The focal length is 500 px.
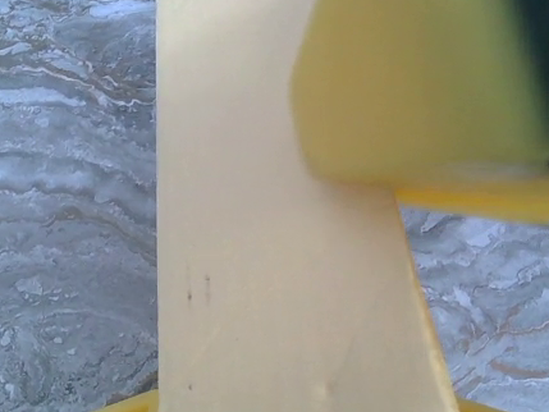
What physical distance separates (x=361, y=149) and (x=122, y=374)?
14.3cm

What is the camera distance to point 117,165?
226 millimetres

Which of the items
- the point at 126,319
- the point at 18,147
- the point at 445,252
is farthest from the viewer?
the point at 18,147

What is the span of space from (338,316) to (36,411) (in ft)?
0.457

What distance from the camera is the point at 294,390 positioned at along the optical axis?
0.066 meters

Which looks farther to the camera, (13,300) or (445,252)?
(445,252)

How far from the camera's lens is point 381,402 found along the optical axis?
2.49 inches

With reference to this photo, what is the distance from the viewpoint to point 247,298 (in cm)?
7.5

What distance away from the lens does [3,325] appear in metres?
0.181

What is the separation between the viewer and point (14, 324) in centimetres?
18.2

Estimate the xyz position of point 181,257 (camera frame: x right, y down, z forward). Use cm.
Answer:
(-1.5, 0.8, 8.2)

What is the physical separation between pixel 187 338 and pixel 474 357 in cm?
14.3

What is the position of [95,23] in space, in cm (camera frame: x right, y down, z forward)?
(-9.9, -10.1, 28.4)

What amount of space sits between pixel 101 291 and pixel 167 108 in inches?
4.44

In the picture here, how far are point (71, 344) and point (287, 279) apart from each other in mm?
133

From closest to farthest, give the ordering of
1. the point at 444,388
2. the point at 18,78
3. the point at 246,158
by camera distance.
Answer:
1. the point at 444,388
2. the point at 246,158
3. the point at 18,78

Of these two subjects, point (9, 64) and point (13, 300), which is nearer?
point (13, 300)

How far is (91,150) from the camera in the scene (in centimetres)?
23.1

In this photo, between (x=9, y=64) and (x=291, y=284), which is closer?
(x=291, y=284)

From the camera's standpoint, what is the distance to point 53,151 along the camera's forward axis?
0.753ft

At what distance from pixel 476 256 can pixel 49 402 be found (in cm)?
17.2

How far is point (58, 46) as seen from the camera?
271 millimetres

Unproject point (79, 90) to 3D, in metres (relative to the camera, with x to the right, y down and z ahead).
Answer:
(-0.096, -0.057, 0.253)
